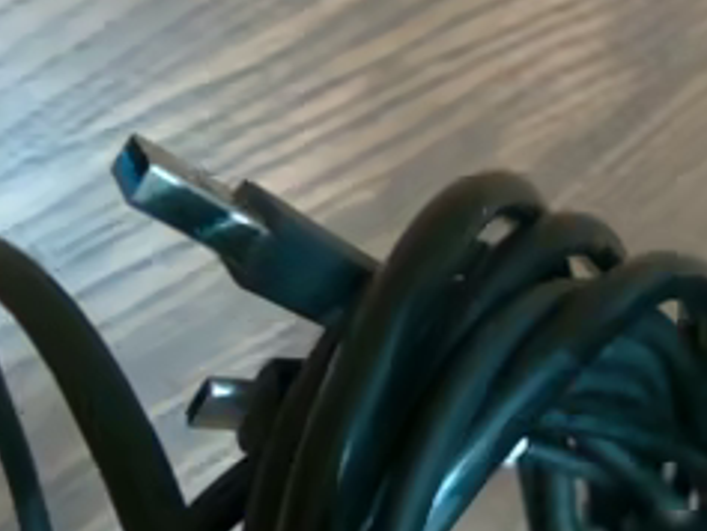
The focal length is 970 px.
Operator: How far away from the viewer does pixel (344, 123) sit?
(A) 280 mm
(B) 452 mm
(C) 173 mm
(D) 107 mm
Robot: (A) 280 mm
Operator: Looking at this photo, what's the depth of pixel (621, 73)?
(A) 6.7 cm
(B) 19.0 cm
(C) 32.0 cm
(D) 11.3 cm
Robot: (C) 32.0 cm
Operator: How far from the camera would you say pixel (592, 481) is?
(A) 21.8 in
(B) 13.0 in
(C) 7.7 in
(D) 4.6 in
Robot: (D) 4.6 in
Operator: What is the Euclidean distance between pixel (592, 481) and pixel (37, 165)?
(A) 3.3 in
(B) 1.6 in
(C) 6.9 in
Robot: (C) 6.9 in
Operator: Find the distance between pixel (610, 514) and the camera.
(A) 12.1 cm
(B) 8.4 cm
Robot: (A) 12.1 cm
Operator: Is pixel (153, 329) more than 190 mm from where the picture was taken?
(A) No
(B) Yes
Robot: (B) Yes
